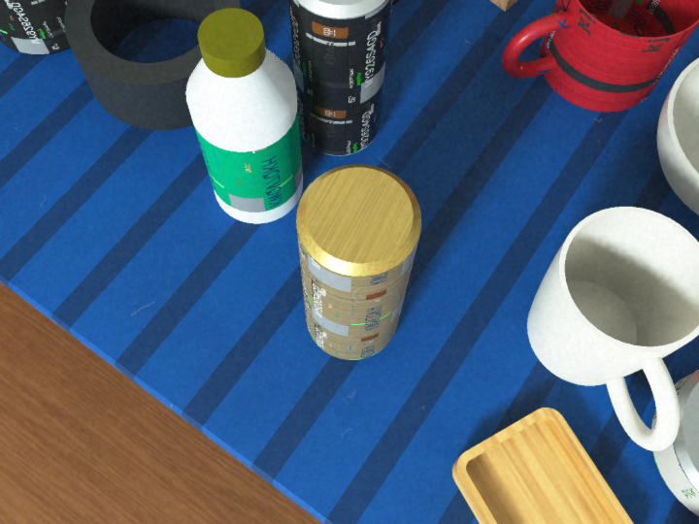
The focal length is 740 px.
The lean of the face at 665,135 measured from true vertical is 3 degrees.
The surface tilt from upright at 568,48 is 1 degree.
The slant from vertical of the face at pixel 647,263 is 3 degrees.
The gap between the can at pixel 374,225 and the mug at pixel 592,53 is 15.4 centimeters.
